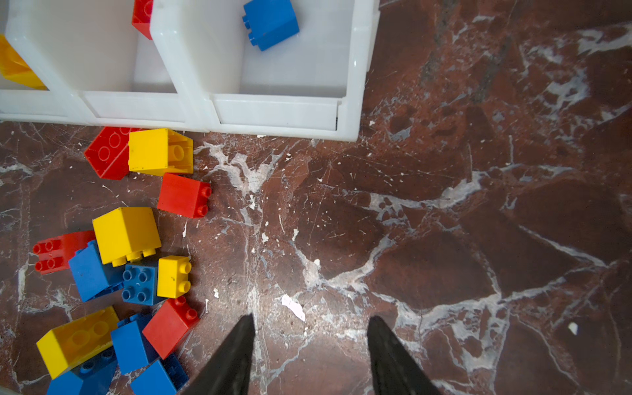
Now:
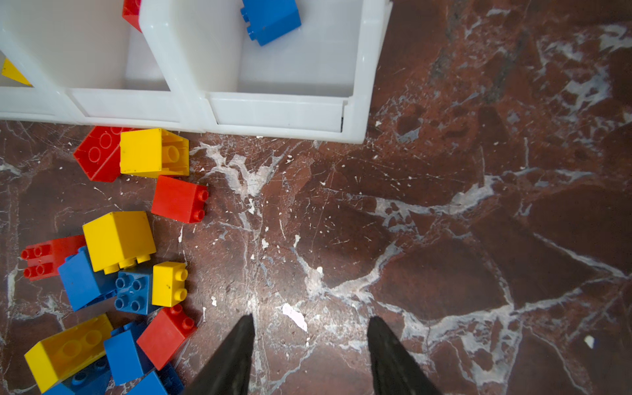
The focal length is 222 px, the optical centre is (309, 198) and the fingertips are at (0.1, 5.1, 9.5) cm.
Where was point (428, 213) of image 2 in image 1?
[420, 207]
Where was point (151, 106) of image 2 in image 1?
[159, 107]
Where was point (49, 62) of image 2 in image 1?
[65, 67]
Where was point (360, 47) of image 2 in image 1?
[351, 52]
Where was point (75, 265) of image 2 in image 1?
[85, 258]
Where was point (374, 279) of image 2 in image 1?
[368, 271]
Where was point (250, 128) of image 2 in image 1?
[251, 127]
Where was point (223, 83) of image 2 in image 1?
[226, 85]
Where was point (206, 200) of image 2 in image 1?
[209, 197]
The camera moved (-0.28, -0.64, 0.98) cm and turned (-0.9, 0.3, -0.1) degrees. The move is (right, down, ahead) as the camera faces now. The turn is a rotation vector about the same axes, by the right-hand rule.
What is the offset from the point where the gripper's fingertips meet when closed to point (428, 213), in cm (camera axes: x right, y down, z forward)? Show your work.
In image 1: (420, 207)
Lens distortion: small
With the camera's turn undone = (420, 207) rotated by (0.9, -0.3, 0.1) degrees = (418, 204)
Parallax in x = 418 - 428 = -10 px
Pixels from centre = 418 - 309 = 109 px
Depth = (focal length * move right - pixels from centre * move ahead) / parallax = (222 * (-0.28) - 109 * 0.98) / (-10) = (-62.16 - 106.82) / (-10) = -168.98 / (-10) = 16.9 cm
Right of the camera = (x - centre x) * depth / focal length = (428 - 309) * 16.9 / 222 = 9.1 cm
Down from the camera = (y - centre y) * depth / focal length = (213 - 198) * 16.9 / 222 = 1.1 cm
Offset = (right, down, depth) - fingertips = (9.1, 1.1, 16.9) - (0.1, 5.1, 9.5) = (9.0, -4.0, 7.4) cm
Between the fingers? no
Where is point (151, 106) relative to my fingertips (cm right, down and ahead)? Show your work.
In image 1: (159, 107)
Lens distortion: small
With the camera's turn undone = (159, 107) rotated by (0.9, -0.3, 0.1) degrees = (156, 102)
Parallax in x = 156 - 151 = 5 px, too small to triangulate
Estimated depth ≈ 16.7 cm
Right of the camera ≈ -11.8 cm
Down from the camera ≈ -6.5 cm
Offset = (right, down, depth) - fingertips = (-11.8, -6.5, 16.7) - (0.1, 5.1, 9.5) = (-11.9, -11.6, 7.2) cm
Between the fingers? no
